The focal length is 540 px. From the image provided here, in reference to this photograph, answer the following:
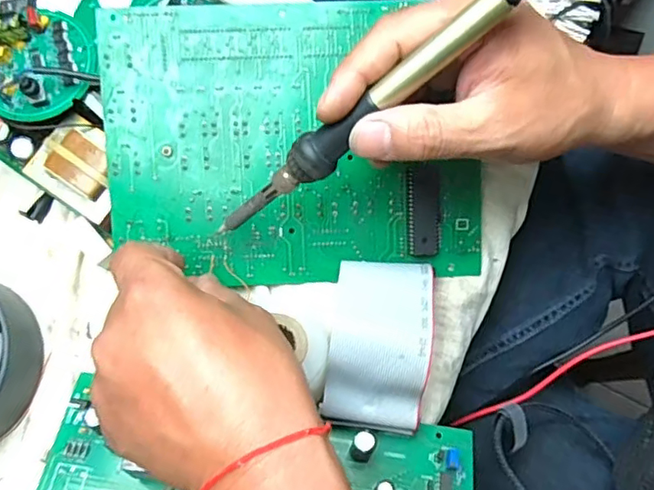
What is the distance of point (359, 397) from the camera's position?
0.288 m

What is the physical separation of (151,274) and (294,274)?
116 mm

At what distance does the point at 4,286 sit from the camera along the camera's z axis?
0.330m

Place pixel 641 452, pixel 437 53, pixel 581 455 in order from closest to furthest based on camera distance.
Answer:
pixel 437 53 < pixel 641 452 < pixel 581 455

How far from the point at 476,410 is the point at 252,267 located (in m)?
0.226

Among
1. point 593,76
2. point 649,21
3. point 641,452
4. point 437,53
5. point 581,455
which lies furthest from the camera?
point 649,21

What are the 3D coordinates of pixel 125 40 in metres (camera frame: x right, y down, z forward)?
(-0.113, -0.114, 0.304)

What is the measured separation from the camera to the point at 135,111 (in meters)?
0.308

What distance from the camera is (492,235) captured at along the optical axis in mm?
343

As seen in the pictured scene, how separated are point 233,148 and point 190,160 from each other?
0.084 feet

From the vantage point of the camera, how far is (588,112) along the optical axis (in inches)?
9.83

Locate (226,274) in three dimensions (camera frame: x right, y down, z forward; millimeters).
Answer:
(-60, 17, 321)

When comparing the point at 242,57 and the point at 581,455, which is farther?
the point at 581,455

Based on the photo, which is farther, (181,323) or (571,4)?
(571,4)

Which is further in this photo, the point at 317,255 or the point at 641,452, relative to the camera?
the point at 641,452

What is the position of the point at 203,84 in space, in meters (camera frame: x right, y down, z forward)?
(-0.070, -0.091, 0.311)

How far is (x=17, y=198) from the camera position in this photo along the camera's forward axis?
13.53 inches

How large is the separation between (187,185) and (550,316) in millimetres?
266

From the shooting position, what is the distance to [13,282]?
0.332 metres

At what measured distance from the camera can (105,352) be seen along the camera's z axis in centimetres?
21.4

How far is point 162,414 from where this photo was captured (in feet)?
0.682

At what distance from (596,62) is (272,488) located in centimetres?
23.1

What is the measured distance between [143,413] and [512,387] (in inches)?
12.06
